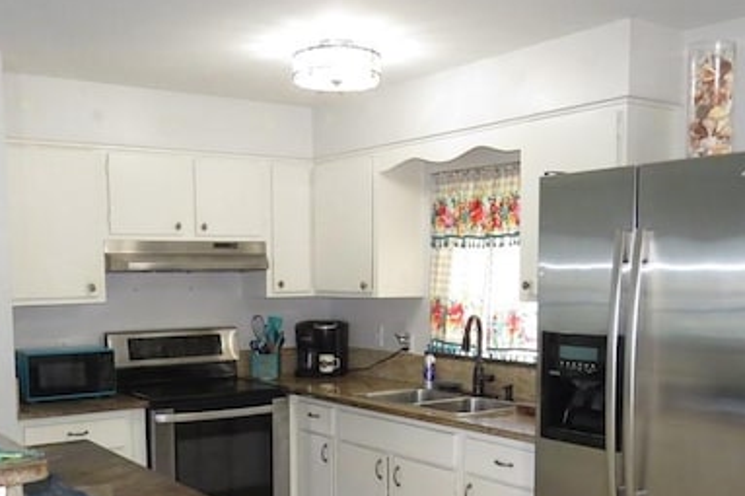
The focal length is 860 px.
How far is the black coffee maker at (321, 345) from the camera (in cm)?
496.1
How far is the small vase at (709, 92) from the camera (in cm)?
285.0
